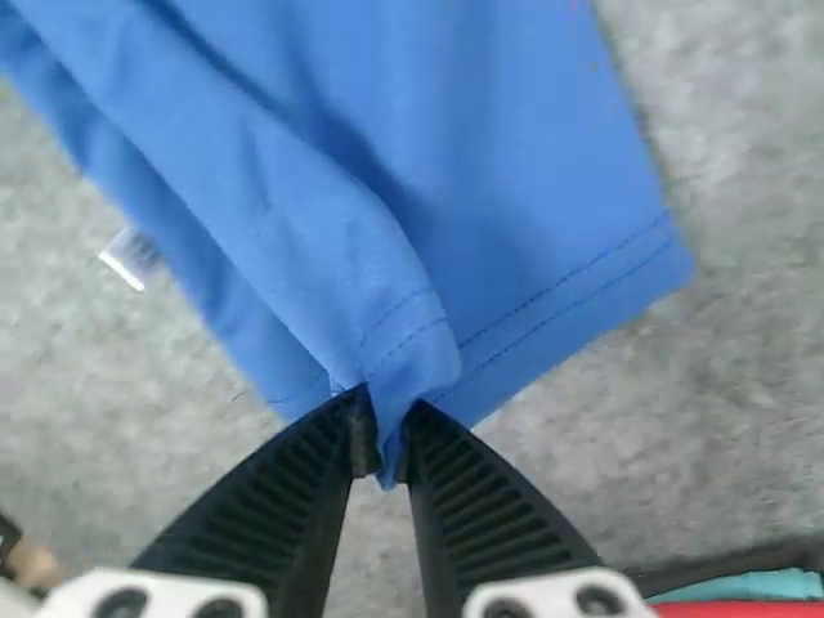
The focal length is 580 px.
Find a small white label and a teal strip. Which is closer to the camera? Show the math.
Small white label: pixel (124, 264), depth ≈ 16.8 cm
Teal strip: pixel (760, 586), depth ≈ 20.5 cm
Comparison: 16.8 < 20.5
Closer to the camera: small white label
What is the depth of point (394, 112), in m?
0.148
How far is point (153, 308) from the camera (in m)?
0.183
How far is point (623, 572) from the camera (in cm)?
23.1
